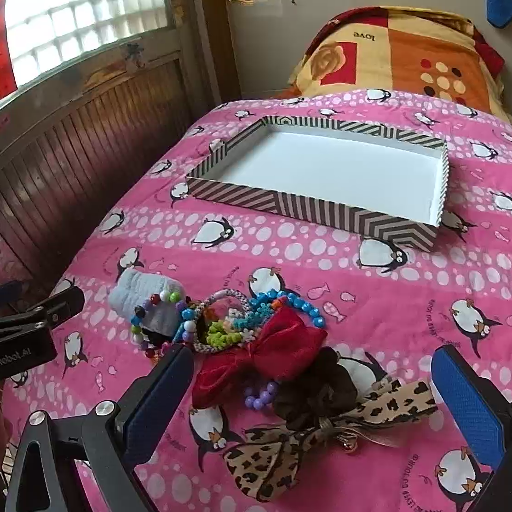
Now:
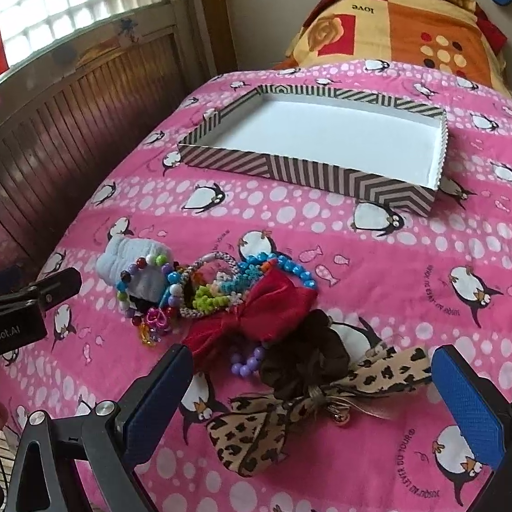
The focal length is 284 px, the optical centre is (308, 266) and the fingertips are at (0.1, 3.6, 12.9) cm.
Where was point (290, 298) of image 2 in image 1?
[300, 336]
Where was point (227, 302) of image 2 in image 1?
[240, 339]
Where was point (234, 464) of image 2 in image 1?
[252, 491]
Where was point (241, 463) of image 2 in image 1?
[259, 489]
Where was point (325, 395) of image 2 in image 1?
[334, 426]
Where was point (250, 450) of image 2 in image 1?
[267, 477]
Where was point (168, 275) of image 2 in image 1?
[182, 311]
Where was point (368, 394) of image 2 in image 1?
[375, 425]
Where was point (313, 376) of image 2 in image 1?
[322, 408]
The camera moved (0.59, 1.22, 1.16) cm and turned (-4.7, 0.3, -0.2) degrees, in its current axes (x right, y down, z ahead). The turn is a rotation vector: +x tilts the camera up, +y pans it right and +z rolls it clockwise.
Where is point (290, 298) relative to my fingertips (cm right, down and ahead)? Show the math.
In image 1: (300, 336)
Lens distortion: too large to triangulate
Depth by eye ≈ 17.5 cm
Right of the camera = (x − centre x) × depth / focal length = (290 − 308) × 17.5 / 284 = -1.1 cm
Down from the camera = (y − centre y) × depth / focal length = (298 − 266) × 17.5 / 284 = 2.0 cm
Offset = (right, down, depth) − fingertips = (-1.1, 2.0, 17.5) − (0.1, 3.6, 12.9) = (-1.2, -1.6, 4.6) cm
Between the fingers? no
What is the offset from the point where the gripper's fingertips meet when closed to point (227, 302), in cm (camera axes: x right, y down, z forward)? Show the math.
In image 1: (240, 339)
Lens distortion: small
Without the rotation = (240, 339) rotated by (4.7, -0.3, 0.2) degrees = (239, 314)
Parallax in x = 239 − 227 = 12 px
Pixels from centre = 239 − 308 = -69 px
Depth = (focal length × move right − pixels from centre × move ahead) / parallax = (284 × 0.59 − (-69) × 1.16) / 12 = (167.56 − (-80.04)) / 12 = 247.6 / 12 = 20.6 cm
Right of the camera ≈ -6.1 cm
Down from the camera ≈ 2.7 cm
Offset = (right, down, depth) − fingertips = (-6.1, 2.7, 20.6) − (0.1, 3.6, 12.9) = (-6.2, -0.9, 7.7) cm
Between the fingers? no
